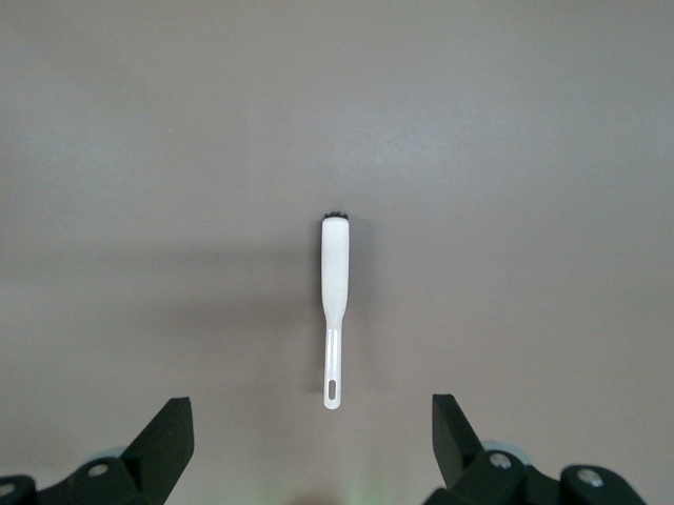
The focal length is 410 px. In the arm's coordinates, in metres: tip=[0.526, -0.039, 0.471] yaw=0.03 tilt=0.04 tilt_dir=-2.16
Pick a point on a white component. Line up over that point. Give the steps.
White component: at (335, 226)
Where the gripper would land: (335, 252)
Error right in the image ≈ 0.001 m
Error up in the image ≈ 0.037 m
Image right, in the arm's axes = (cos(yaw), sin(yaw)) = (cos(0.03), sin(0.03)) = (1.000, 0.030)
Image up, in the arm's axes = (-sin(yaw), cos(yaw)) = (-0.030, 1.000)
Move = error right × image right + error up × image up = 0.001 × (1.000, 0.030) + 0.037 × (-0.030, 1.000) = (0.000, 0.037) m
New position = tip + move = (0.526, -0.039) + (0.000, 0.037) = (0.526, -0.002) m
Distance to move = √(0.000² + 0.037²) = 0.037 m
Lined up before the move (within 0.02 m)? 0.037 ≥ 0.02, so no
